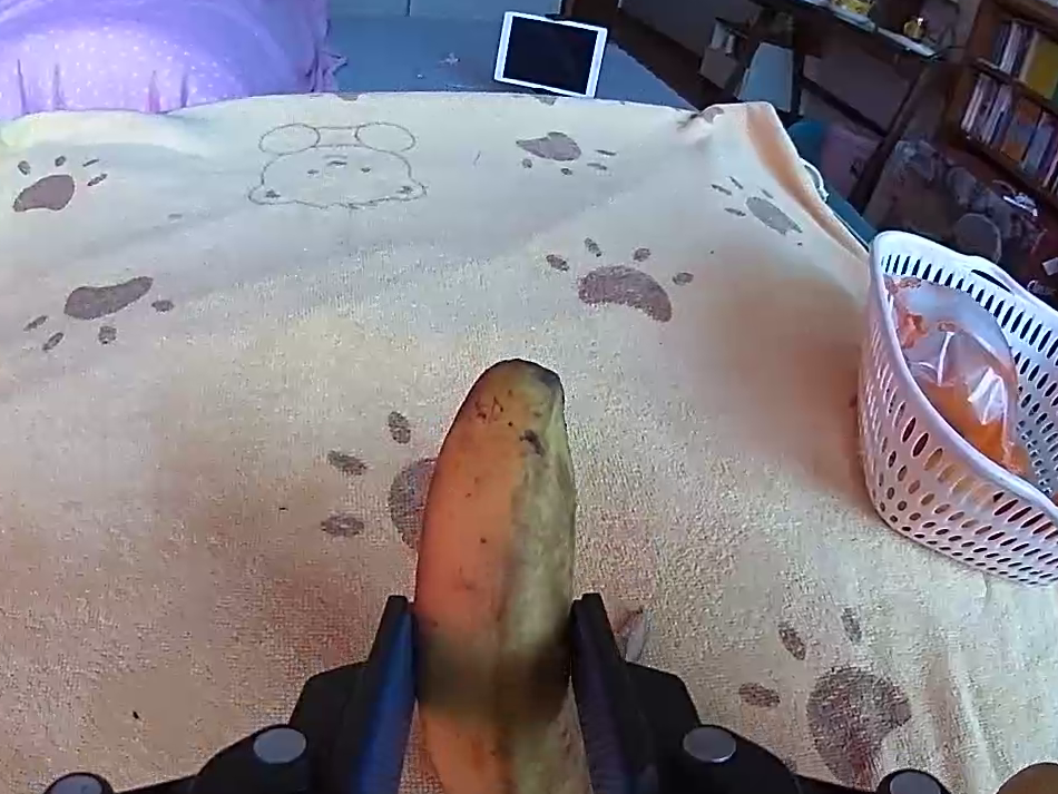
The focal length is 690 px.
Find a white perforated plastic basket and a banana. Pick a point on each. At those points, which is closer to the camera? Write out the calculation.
White perforated plastic basket: at (936, 491), depth ≈ 20.6 cm
Banana: at (497, 537), depth ≈ 10.9 cm
Depths: 10.9 < 20.6
Answer: banana
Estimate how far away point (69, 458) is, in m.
0.213
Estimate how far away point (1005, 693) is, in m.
0.200
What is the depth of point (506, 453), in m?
0.112
